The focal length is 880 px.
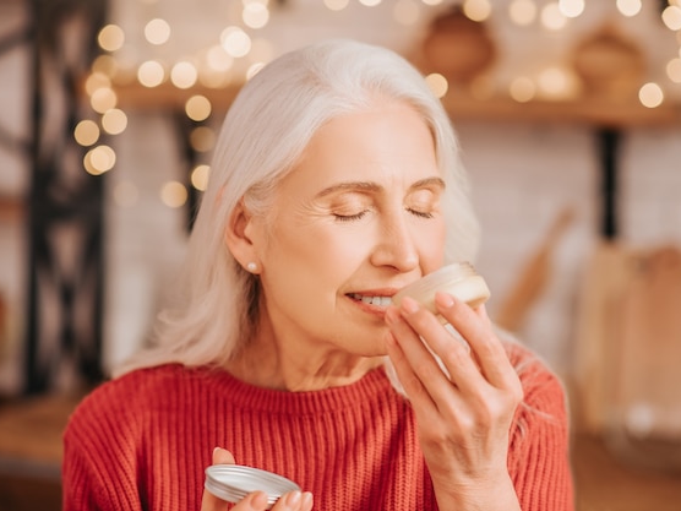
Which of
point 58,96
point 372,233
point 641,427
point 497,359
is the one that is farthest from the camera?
point 58,96

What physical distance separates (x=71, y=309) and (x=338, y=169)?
178cm

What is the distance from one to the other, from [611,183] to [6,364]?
76.3 inches

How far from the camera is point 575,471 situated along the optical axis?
190 centimetres

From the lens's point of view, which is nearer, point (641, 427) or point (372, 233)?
point (372, 233)

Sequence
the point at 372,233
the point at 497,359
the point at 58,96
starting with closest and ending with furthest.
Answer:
the point at 497,359
the point at 372,233
the point at 58,96

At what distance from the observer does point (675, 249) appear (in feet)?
6.95

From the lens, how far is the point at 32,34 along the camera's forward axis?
95.4 inches

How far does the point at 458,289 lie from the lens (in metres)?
0.85

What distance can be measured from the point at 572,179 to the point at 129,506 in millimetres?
1563

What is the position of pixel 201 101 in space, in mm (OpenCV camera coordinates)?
(-381, -423, 2402)

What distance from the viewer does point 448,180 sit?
1.14 m

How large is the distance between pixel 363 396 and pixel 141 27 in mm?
1723

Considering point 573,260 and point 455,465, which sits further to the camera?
point 573,260

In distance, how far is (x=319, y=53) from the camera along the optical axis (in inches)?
42.1

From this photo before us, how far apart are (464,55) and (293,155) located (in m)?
1.22

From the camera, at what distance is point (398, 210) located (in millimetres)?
974

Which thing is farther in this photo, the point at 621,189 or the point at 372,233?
the point at 621,189

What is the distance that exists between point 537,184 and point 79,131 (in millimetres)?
1278

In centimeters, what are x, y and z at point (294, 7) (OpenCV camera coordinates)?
(-13, -68, 242)

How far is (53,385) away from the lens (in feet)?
8.47

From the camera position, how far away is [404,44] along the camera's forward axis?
2.32 metres

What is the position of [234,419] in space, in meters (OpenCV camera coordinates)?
(-0.14, 0.21, 1.14)
